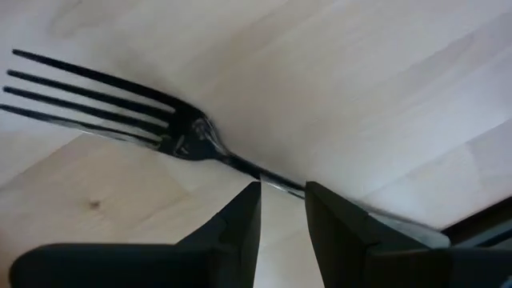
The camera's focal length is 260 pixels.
Input: Check whether the end effector's approach axis comes within 21 millimetres of the dark metal fork at (x=184, y=137). Return JSON.
Output: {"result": false}
Input: gap between jaw tips and the black frame rail at (x=488, y=228) (mm)? Return JSON.
Output: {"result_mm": 120}
Input: How far ahead along the tool axis is the dark metal fork at (x=184, y=137) from the TCP (mm)? Return JSON.
Output: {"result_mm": 8}
